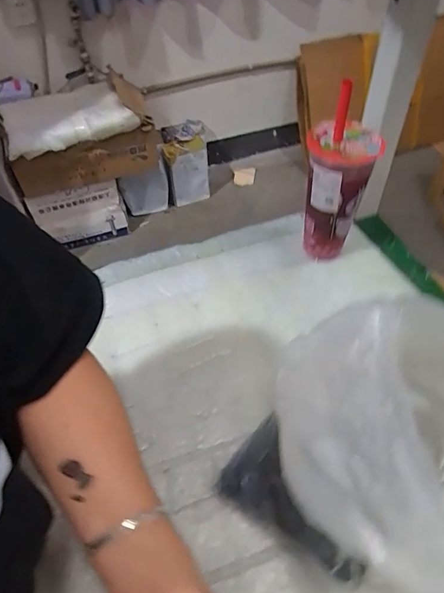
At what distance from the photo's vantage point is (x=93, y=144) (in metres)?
1.459

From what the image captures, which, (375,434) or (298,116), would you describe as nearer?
(375,434)

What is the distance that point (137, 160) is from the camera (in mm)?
1566

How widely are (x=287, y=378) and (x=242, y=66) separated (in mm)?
1728

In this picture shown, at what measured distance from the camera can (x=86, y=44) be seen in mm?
1463

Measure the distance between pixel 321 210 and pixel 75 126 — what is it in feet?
3.571

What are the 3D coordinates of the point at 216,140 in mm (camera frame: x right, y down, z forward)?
(-24, -733, 2053)

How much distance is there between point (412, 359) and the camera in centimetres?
33.4

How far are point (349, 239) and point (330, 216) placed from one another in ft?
0.347

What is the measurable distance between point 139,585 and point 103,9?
5.064ft

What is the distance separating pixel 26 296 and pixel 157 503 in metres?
0.178

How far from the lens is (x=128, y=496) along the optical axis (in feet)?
1.000

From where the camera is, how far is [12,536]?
410mm

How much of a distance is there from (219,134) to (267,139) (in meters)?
0.223

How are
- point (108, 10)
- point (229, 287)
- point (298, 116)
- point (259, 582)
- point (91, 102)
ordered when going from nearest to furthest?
point (259, 582) < point (229, 287) < point (108, 10) < point (91, 102) < point (298, 116)

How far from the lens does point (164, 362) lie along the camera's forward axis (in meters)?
0.547

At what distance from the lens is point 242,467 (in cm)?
44.1

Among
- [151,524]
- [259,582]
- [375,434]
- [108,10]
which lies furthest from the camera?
[108,10]

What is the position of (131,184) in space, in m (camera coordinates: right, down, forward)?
(-0.382, -0.474, 1.839)

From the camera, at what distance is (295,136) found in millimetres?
2031

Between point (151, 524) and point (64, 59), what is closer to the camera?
point (151, 524)

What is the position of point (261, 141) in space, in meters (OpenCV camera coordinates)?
(0.185, -0.731, 2.060)

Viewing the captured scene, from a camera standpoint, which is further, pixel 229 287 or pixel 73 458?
pixel 229 287
